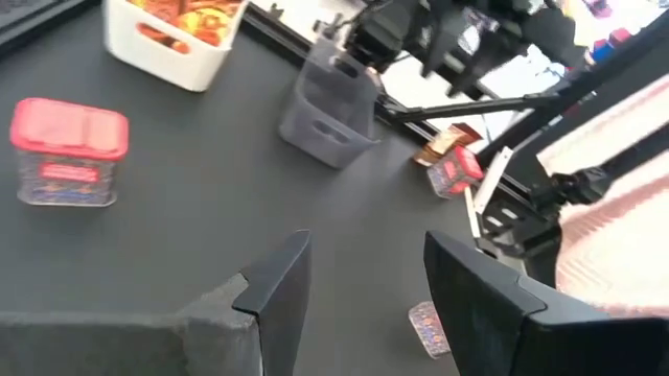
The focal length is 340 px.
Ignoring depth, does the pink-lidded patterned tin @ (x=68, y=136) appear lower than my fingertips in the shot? No.
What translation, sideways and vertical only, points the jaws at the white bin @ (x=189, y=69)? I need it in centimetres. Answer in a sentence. In the plane at right angles to the fingers, the tool must move to align with the white bin @ (x=189, y=69) by 19.4 cm to the left and 5.5 cm up.
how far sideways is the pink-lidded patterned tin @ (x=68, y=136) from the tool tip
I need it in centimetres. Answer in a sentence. The side offset from the fingertips to the pink-lidded patterned tin @ (x=68, y=136) works out to 20.9 cm to the left.
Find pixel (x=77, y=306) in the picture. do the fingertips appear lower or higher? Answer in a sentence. In the picture, the fingertips appear higher than pixel (x=77, y=306).
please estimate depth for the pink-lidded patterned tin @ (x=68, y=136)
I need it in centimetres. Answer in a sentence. The estimated depth of the pink-lidded patterned tin @ (x=68, y=136) from the camera is 24.7 cm.
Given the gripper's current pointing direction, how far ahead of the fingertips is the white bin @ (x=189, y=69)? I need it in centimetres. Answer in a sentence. The forward offset of the white bin @ (x=189, y=69) from the gripper's fingertips along the approach axis is 34.7 cm.
